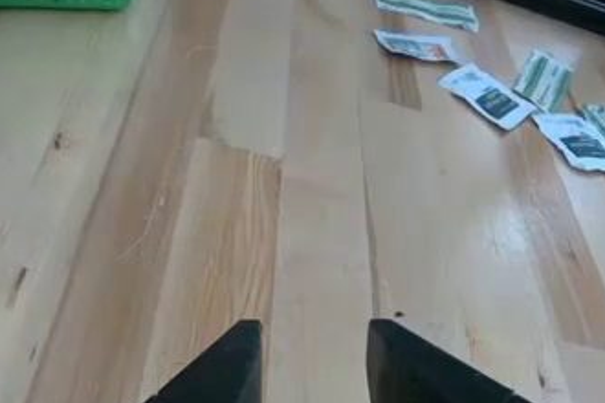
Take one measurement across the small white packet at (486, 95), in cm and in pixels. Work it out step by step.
Real span ≈ 5.8 cm
Edge pixels: (452, 72), (522, 120)
Span in pixels = √((522 − 452)² + (120 − 72)²) = 85 px
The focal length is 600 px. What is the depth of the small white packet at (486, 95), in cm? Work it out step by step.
Depth = focal length × real span ÷ span in pixels = 600 × 5.8 ÷ 85 = 40.9 cm
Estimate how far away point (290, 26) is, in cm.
39.1
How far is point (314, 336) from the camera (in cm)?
23.5
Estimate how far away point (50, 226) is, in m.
0.233
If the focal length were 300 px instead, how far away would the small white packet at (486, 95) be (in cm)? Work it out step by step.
Depth = focal length × real span ÷ span in pixels = 300 × 5.8 ÷ 85 = 20.5 cm
